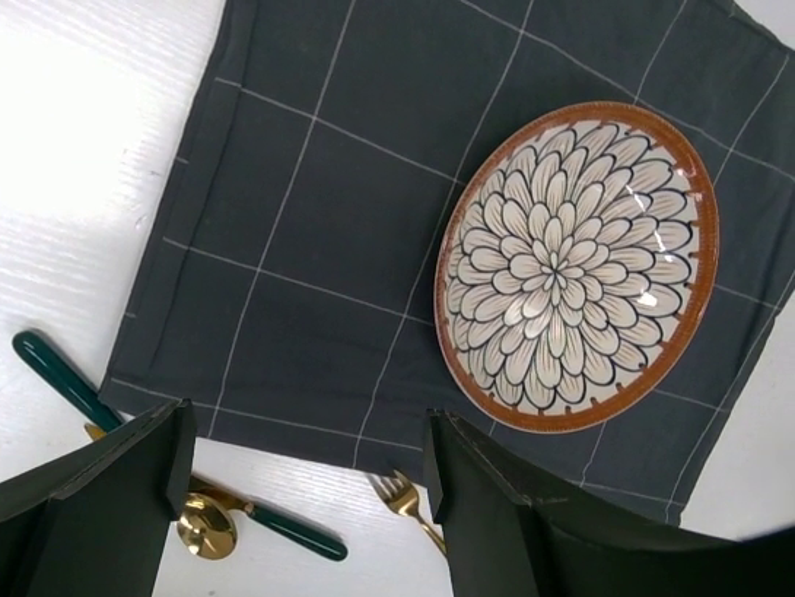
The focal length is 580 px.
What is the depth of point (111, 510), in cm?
10.2
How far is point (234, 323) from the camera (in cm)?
33.9
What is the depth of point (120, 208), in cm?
30.8
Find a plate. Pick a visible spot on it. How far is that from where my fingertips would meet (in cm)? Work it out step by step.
Where the fingertips would meet: pixel (304, 419), depth ≈ 14.9 cm
Plate: pixel (576, 273), depth ≈ 38.6 cm
Forward = object depth - fingertip depth = 38.6 - 14.9 = 23.7 cm
Right of the fingertips ≈ 17.4 cm
Down from the fingertips ≈ -7.2 cm
Total distance = √(forward² + right² + down²) = √(23.7² + 17.4² + (-7.2)²) = 30.3 cm
